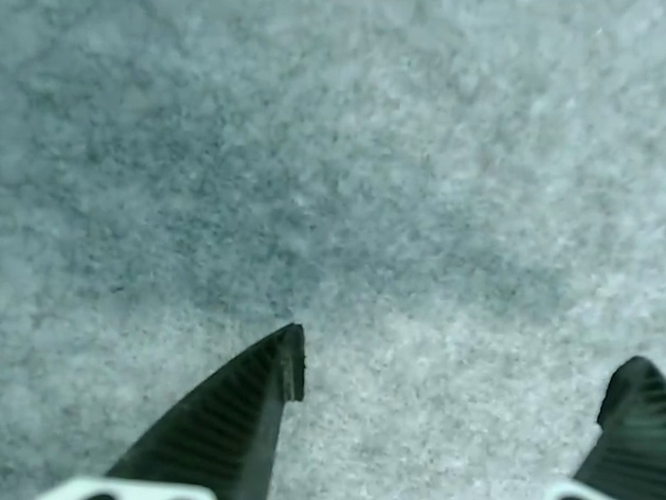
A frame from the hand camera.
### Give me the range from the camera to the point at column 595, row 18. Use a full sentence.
From where the picture was taken, the point at column 595, row 18 is about 111 millimetres away.

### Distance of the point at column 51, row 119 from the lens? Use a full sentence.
The point at column 51, row 119 has a depth from the camera of 114 millimetres.

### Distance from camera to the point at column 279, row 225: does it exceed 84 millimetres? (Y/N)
Y

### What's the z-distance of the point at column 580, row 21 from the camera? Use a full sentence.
The point at column 580, row 21 lies at roughly 111 millimetres from the camera.

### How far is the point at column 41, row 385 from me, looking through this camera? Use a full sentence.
The scene depth at the point at column 41, row 385 is 130 millimetres.

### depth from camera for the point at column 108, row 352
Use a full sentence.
The distance from the camera to the point at column 108, row 352 is 128 millimetres.

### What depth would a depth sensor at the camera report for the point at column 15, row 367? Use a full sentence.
The depth of the point at column 15, row 367 is 129 millimetres.

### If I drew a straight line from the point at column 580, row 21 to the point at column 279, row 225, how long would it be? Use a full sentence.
Measured point to point, the point at column 580, row 21 and the point at column 279, row 225 are 86 millimetres apart.

